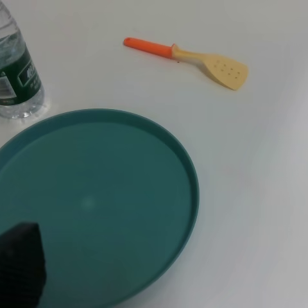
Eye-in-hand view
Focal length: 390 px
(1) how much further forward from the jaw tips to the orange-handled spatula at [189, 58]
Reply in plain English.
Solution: Only counting the approach direction, the orange-handled spatula at [189, 58] is forward of the fingertip plane by 0.444 m.
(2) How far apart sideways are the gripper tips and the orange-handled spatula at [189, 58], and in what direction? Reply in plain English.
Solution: I need to move sideways to line up with the orange-handled spatula at [189, 58], and the move is 0.009 m left.
